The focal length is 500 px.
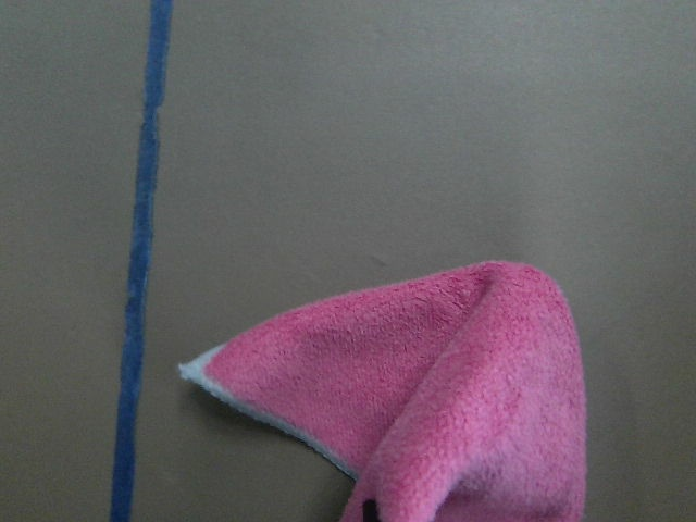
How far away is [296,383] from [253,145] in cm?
10.6

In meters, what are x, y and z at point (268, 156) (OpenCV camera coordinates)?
(-0.036, -0.046, 0.225)

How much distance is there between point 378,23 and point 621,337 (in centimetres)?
17.5

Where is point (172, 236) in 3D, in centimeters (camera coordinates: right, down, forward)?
(-7.9, -1.0, 22.5)

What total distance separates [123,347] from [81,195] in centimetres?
7.1

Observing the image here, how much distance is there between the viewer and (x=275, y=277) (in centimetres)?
22.3

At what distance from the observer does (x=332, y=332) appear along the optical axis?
211 mm

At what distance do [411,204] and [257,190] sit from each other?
6.9 cm

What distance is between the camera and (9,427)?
0.225 metres

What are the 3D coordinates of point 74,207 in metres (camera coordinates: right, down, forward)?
(-0.124, -0.024, 0.227)

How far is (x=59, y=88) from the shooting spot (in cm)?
22.8

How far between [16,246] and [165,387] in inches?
3.68

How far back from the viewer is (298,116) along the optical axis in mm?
225

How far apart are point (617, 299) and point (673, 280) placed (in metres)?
0.026

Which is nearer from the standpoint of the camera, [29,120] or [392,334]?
[392,334]

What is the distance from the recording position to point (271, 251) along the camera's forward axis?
0.224 metres

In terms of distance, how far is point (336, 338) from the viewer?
210mm

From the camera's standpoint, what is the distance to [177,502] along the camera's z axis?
22.2cm

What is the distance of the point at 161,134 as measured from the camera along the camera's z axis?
0.227 m
